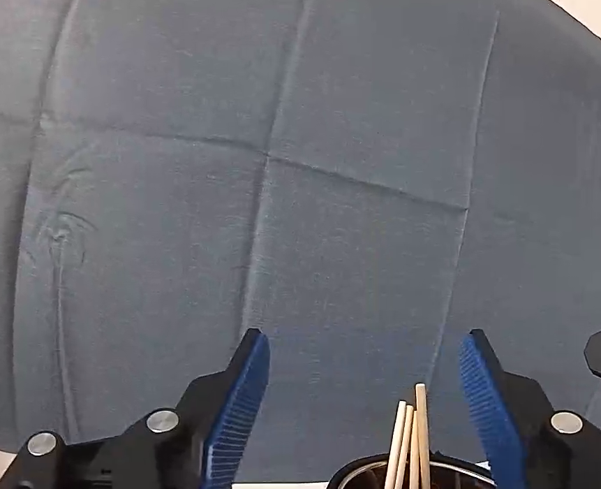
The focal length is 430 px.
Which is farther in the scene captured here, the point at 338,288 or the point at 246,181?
the point at 338,288

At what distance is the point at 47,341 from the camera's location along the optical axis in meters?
0.313

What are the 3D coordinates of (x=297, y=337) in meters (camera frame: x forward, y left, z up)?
(0.372, 0.004, -0.082)

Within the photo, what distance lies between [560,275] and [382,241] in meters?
0.263

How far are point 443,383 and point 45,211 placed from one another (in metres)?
0.417

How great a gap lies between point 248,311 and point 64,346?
0.543 ft

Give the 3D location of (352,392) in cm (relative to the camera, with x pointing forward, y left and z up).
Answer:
(39.5, -4.8, -14.4)

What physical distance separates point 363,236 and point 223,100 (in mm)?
168

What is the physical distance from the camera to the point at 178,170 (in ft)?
1.075

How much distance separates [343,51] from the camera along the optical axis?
35.5 centimetres

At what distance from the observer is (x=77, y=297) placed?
1.040 feet

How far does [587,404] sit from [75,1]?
81.9 centimetres

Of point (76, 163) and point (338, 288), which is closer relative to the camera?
point (76, 163)

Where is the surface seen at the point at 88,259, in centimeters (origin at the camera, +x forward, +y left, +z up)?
(31.6, 17.2, -1.3)

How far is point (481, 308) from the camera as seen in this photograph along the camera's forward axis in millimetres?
428

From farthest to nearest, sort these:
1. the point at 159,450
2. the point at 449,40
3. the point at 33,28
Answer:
1. the point at 449,40
2. the point at 33,28
3. the point at 159,450

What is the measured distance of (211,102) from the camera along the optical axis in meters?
0.329

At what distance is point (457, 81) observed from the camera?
1.285ft

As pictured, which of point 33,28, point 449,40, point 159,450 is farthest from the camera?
point 449,40

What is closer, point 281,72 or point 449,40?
point 281,72

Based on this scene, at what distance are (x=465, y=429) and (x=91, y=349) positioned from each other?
1.342ft

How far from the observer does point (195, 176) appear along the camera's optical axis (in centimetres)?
33.2

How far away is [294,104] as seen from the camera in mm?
348
